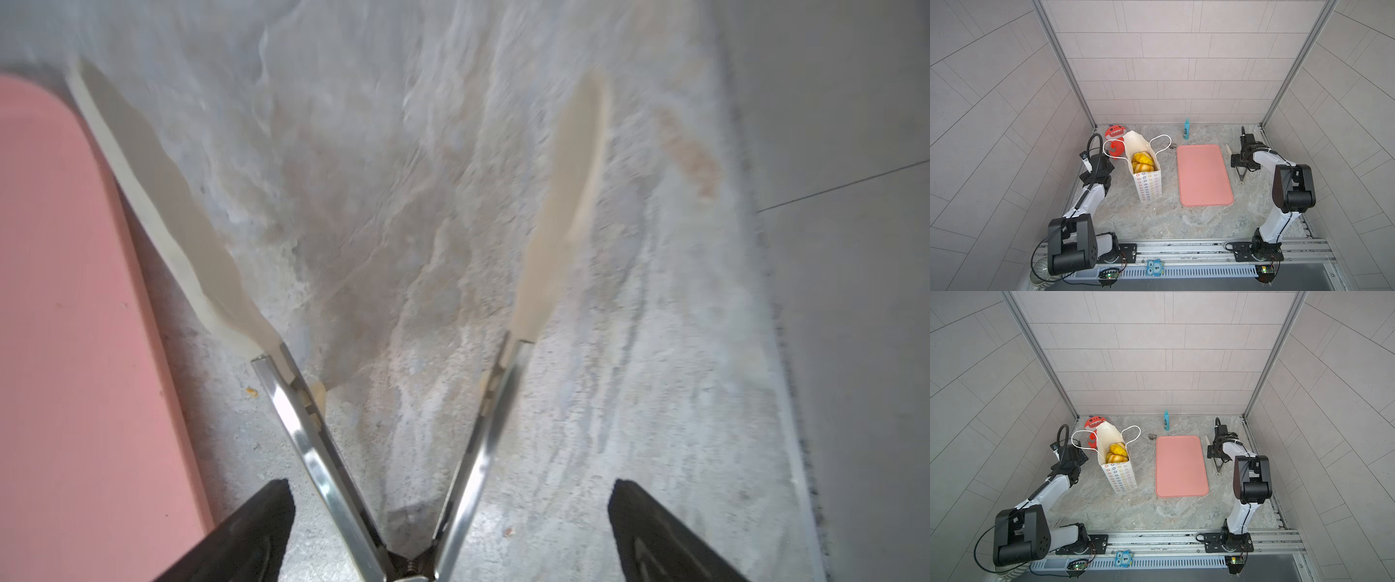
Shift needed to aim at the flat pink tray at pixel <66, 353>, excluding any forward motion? 15.5 centimeters to the left, 1.5 centimeters up
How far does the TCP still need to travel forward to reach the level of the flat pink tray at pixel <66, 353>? 5.4 centimeters
